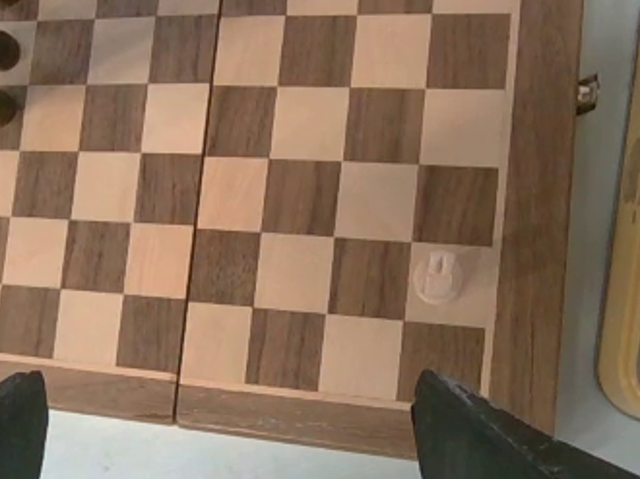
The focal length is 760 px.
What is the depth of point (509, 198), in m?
0.282
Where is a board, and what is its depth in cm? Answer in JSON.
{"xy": [274, 80], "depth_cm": 31.1}
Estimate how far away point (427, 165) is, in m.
0.291
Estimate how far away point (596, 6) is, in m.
0.303
